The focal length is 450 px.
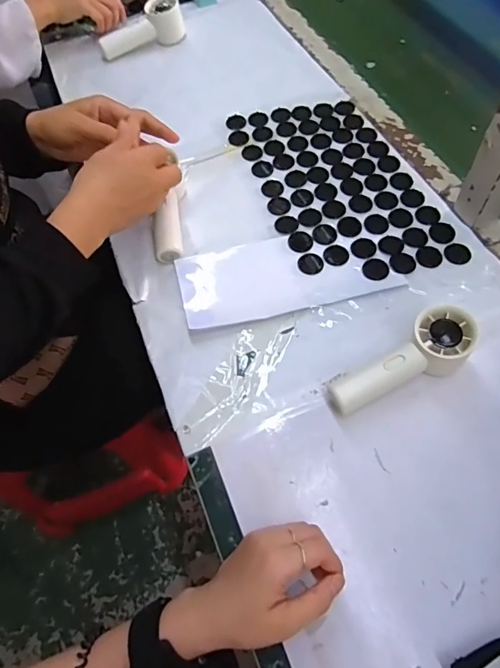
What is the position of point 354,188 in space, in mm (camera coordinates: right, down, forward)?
(137, -190, 594)

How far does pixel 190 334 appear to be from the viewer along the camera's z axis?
0.499 meters

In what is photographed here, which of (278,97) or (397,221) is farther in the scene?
(278,97)

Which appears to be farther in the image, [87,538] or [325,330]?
[87,538]

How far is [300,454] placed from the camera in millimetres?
430

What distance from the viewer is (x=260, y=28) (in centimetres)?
79.2

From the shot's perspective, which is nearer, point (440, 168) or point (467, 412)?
point (467, 412)

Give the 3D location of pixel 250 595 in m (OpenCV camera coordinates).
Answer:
(0.001, 0.191, 0.331)

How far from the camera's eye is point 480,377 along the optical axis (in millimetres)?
456

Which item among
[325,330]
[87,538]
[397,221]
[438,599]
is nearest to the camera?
[438,599]

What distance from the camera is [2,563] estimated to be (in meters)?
1.051

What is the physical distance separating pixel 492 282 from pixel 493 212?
9.1cm

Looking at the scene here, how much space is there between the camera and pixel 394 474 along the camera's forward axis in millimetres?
418

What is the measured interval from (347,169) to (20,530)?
1.078 meters

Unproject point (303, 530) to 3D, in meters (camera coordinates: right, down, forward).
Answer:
(0.043, 0.157, 0.363)

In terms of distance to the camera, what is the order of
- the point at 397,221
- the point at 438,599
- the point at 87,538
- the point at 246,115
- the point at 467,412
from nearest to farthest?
the point at 438,599 < the point at 467,412 < the point at 397,221 < the point at 246,115 < the point at 87,538

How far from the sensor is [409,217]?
0.564 m

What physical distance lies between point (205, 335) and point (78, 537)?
32.50 inches

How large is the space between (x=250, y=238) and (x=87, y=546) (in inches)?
34.79

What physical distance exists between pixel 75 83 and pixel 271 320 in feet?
1.861

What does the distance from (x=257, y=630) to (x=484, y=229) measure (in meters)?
0.485

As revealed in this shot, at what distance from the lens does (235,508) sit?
0.411 m

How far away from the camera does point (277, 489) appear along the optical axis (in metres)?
0.416
